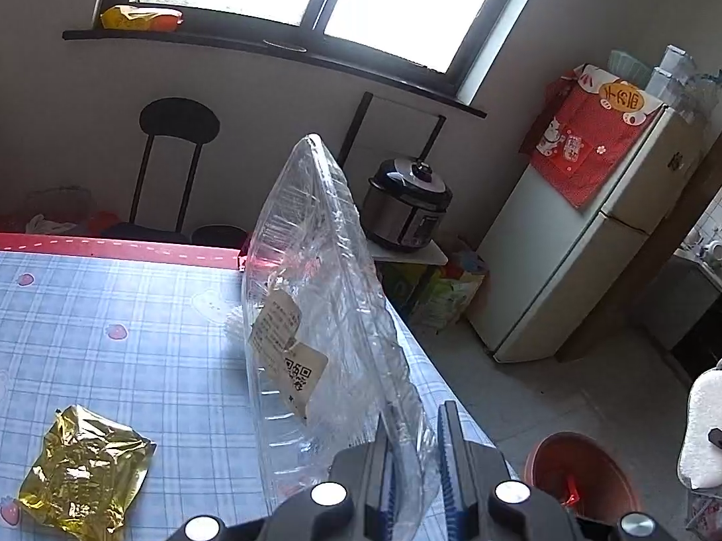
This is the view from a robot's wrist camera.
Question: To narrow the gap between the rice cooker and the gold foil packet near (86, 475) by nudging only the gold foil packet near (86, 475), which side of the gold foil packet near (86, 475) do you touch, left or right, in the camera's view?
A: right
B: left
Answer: B

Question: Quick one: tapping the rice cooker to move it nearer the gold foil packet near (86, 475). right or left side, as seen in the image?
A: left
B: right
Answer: B

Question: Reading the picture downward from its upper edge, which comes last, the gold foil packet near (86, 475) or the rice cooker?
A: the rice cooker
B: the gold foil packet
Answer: B

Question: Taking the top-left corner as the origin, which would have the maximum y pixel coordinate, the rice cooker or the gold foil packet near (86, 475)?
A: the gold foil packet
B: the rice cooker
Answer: A

